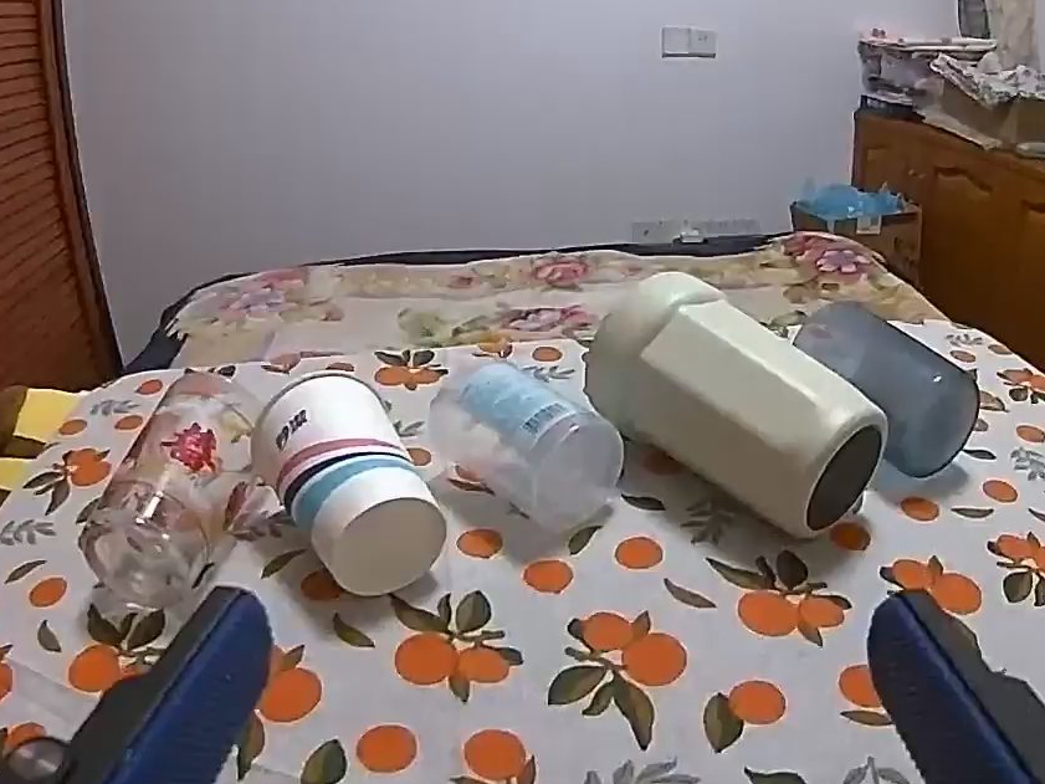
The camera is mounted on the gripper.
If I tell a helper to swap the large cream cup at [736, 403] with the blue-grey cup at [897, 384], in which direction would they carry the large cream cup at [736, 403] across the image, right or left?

Right

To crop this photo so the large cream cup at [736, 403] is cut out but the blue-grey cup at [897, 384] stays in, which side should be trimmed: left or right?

Left

